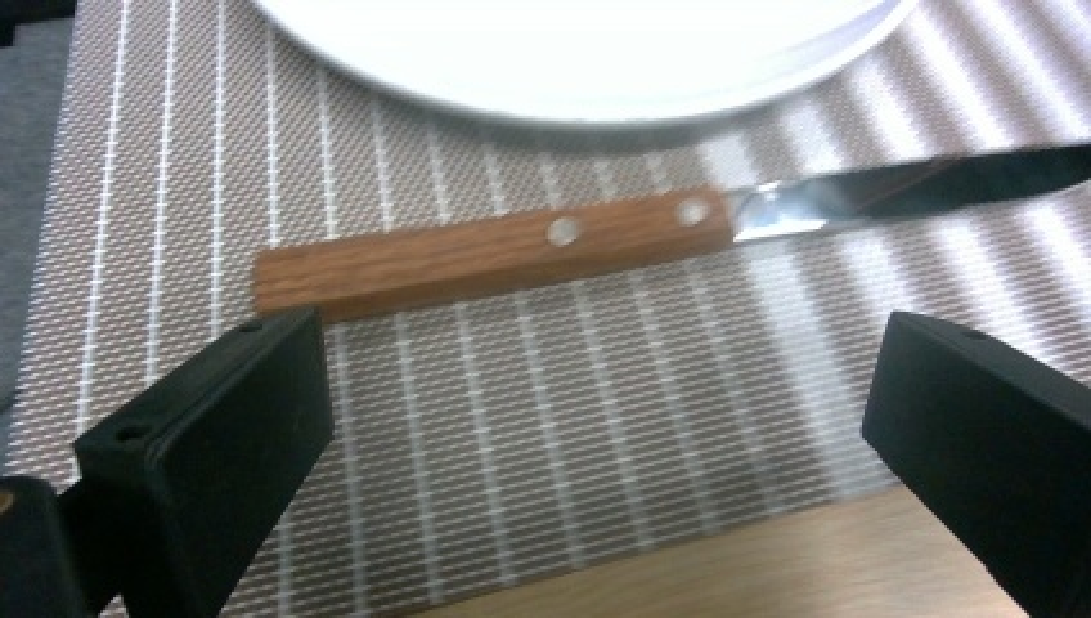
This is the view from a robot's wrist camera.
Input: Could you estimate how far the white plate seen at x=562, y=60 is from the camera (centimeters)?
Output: I'd estimate 14.5 cm.
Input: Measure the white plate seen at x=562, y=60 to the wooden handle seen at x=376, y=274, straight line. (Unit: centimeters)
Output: roughly 7.7 cm
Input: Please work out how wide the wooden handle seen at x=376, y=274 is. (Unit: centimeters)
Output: Somewhere near 1.5 cm.
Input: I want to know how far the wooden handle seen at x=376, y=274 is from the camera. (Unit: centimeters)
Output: The depth is 11.0 cm.
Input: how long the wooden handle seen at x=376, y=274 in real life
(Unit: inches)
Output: About 3.8 in, I think.
